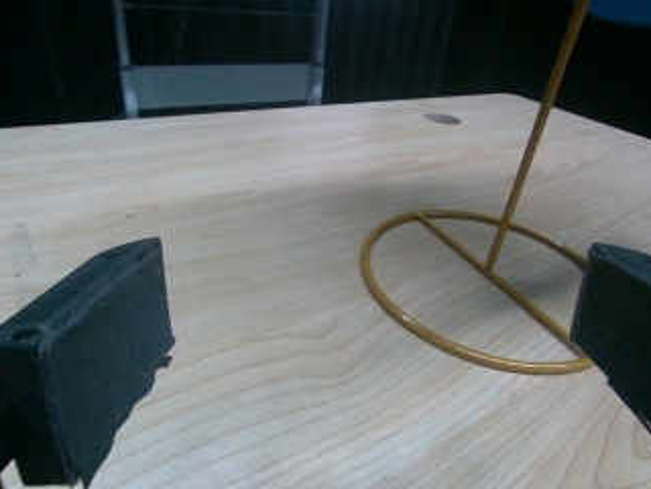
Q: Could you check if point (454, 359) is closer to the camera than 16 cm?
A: no
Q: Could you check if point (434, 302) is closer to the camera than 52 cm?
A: yes
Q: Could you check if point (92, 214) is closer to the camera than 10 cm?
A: no
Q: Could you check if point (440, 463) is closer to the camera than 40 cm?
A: yes
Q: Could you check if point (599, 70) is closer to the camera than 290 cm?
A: yes
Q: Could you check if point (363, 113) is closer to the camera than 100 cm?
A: yes
